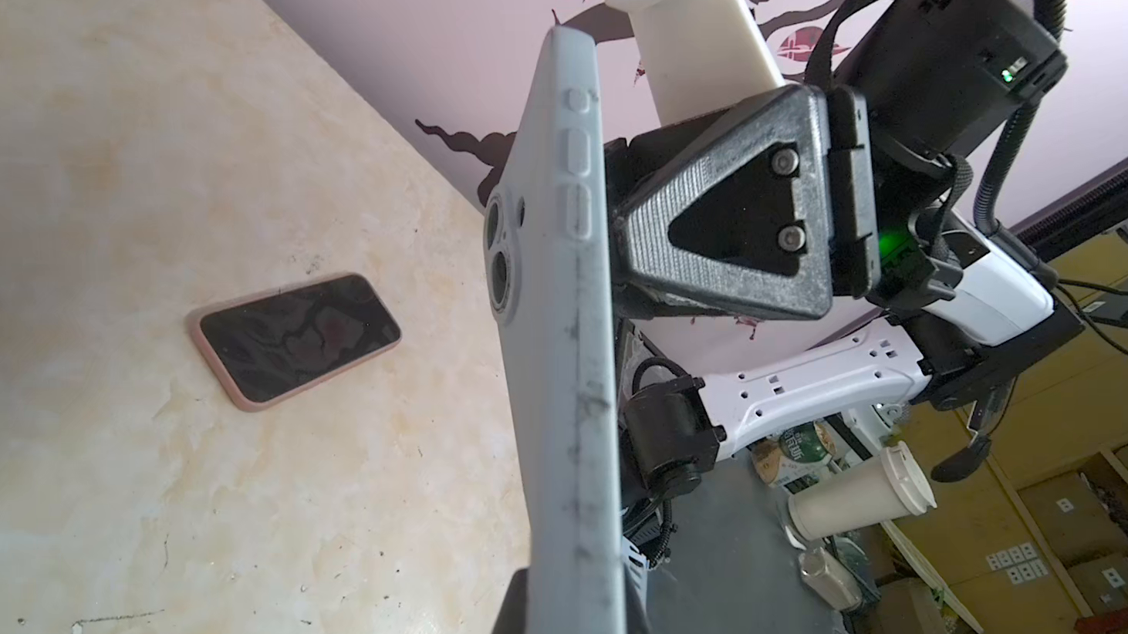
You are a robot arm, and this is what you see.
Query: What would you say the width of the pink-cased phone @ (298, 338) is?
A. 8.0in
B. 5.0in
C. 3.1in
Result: C
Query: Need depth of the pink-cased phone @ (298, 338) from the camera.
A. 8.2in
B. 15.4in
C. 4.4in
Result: B
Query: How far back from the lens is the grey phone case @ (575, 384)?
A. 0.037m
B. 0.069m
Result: B
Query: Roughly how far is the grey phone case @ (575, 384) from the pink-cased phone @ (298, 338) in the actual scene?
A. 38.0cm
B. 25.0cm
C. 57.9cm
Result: A
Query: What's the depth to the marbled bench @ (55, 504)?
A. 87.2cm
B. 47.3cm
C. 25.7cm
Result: C
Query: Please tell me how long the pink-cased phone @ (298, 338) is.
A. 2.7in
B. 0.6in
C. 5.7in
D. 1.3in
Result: C
